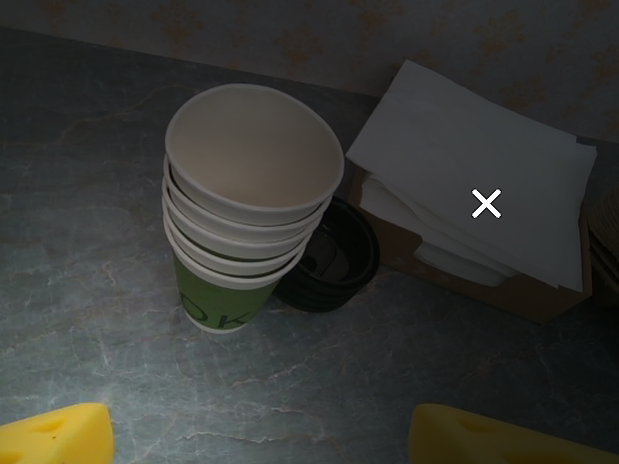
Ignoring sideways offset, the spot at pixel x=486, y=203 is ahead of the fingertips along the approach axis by 309 millimetres.
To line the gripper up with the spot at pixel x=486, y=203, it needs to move 200 millimetres to the right.
